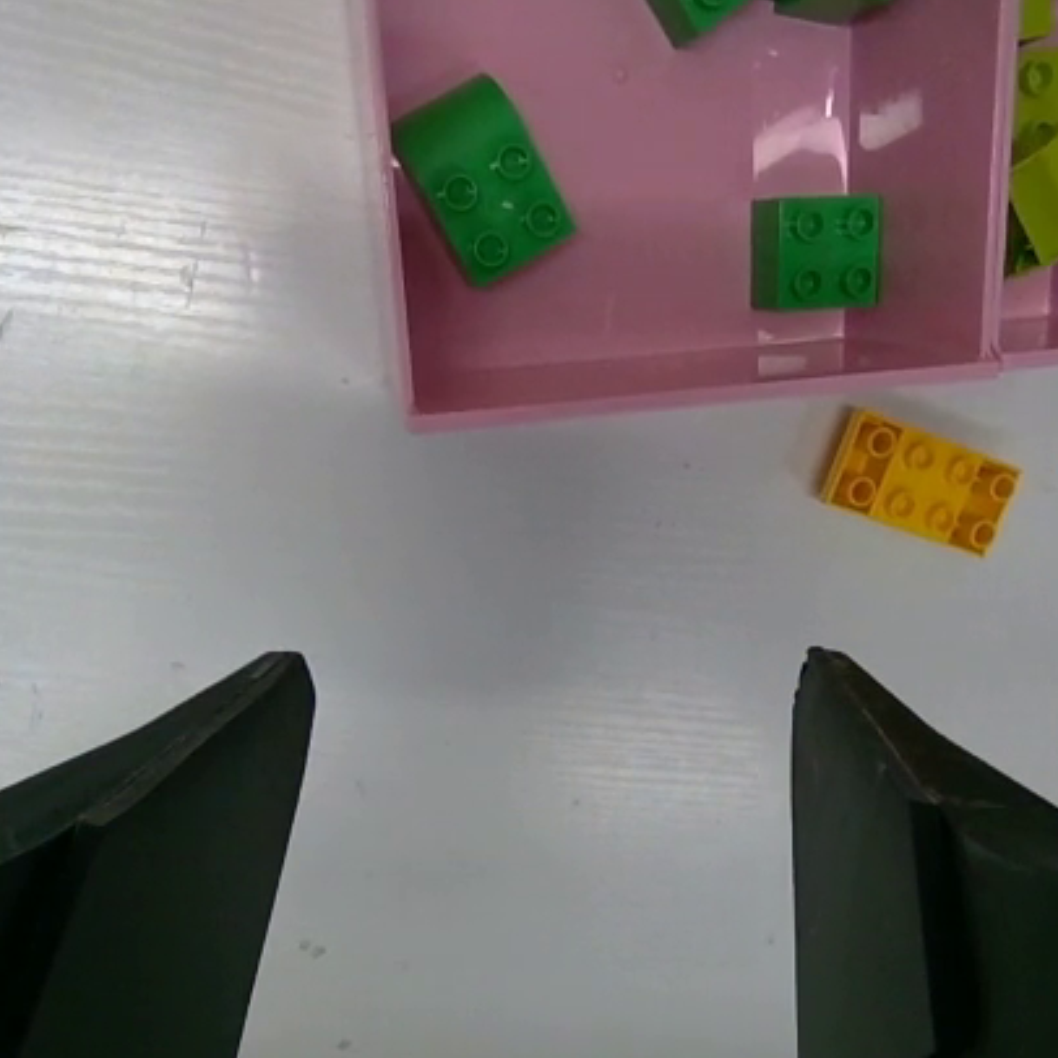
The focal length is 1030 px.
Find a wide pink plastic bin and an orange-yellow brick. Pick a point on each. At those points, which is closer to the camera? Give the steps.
Wide pink plastic bin: pixel (663, 139), depth ≈ 29.2 cm
Orange-yellow brick: pixel (900, 478), depth ≈ 32.2 cm
Comparison: 29.2 < 32.2
Closer to the camera: wide pink plastic bin
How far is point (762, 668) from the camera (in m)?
0.349
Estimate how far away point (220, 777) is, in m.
0.112
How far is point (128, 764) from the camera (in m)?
0.101
